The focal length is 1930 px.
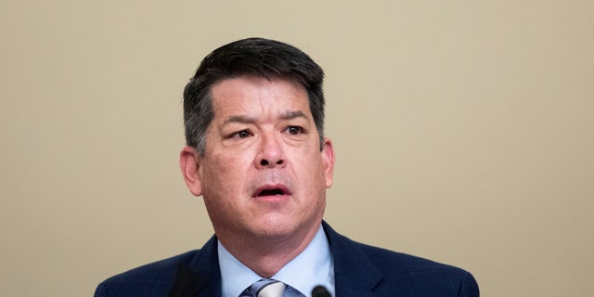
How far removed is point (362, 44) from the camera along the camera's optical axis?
757 centimetres

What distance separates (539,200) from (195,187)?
2.07 meters

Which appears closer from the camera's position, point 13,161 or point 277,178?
point 277,178

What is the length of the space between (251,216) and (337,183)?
7.62ft

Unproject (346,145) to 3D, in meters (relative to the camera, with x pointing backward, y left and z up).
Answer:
(-7.49, -0.19, 0.01)

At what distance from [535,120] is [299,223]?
2424mm

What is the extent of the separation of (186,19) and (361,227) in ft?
3.61

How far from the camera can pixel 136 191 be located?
7.66m

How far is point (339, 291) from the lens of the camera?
5285 millimetres

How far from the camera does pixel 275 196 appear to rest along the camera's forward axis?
520cm

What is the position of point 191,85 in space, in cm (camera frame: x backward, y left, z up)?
(-579, 32, 19)

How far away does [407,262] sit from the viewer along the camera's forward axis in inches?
219

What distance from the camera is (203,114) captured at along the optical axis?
564 cm

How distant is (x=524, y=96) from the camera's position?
24.3ft

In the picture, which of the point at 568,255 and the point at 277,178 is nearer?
the point at 277,178

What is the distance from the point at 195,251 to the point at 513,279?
1862mm

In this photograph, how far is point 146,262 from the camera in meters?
7.66

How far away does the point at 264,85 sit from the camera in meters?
5.39

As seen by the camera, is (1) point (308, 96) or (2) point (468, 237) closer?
(1) point (308, 96)

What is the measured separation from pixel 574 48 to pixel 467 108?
1.55 ft

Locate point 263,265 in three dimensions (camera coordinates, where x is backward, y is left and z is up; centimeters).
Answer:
(-539, 9, -33)
